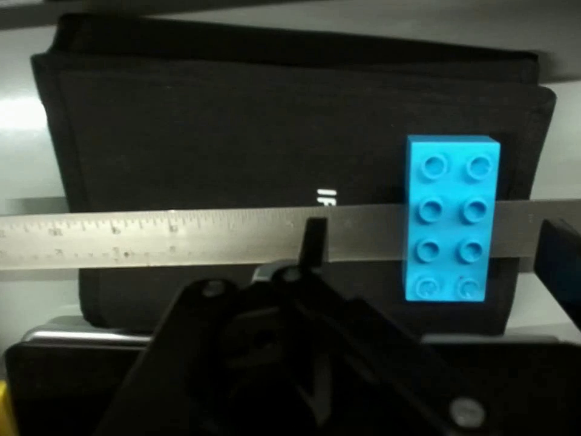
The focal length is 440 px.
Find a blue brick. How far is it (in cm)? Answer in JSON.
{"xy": [452, 218], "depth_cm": 17.6}
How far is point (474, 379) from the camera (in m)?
0.08
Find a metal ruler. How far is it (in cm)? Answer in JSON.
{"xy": [239, 235], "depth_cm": 18.0}
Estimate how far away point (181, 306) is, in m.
0.10
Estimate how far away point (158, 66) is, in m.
0.18
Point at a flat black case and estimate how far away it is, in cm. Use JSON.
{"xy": [207, 134], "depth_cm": 19.2}
